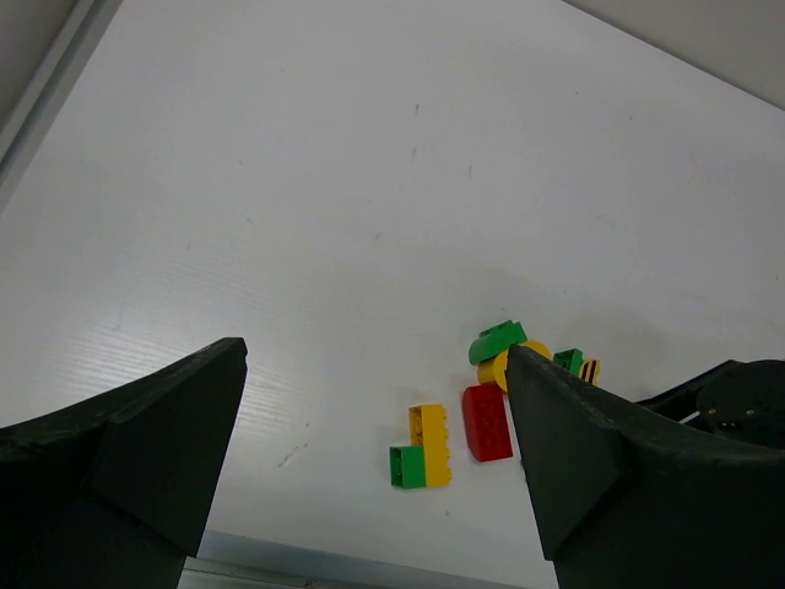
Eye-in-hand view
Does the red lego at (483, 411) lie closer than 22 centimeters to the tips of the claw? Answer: No.
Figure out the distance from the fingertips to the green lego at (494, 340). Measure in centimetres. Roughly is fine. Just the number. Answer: 29
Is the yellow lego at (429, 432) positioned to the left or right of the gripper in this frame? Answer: right
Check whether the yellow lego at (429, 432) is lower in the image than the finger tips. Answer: Yes.
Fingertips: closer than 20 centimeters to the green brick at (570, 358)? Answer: No.
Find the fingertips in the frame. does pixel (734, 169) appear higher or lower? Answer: Higher.
